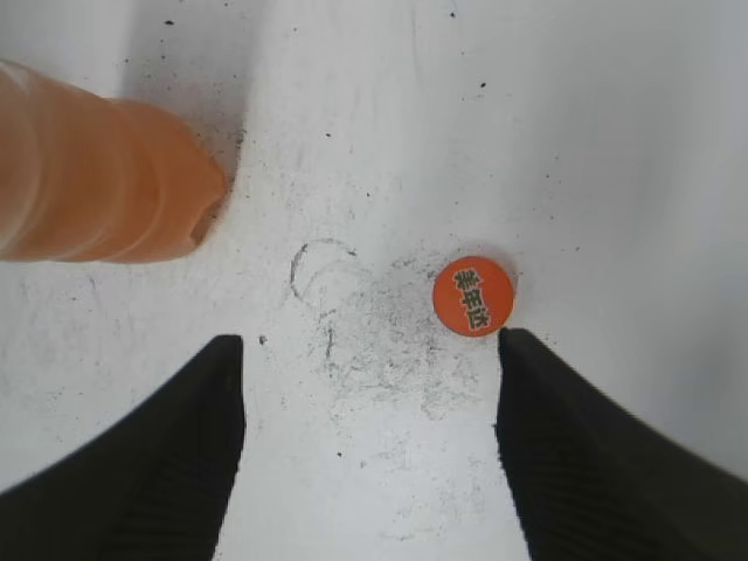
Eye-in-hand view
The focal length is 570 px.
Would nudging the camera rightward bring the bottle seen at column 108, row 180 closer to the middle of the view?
no
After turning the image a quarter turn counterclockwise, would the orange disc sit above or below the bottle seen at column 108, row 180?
above
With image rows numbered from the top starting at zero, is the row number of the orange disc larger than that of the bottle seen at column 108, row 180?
yes
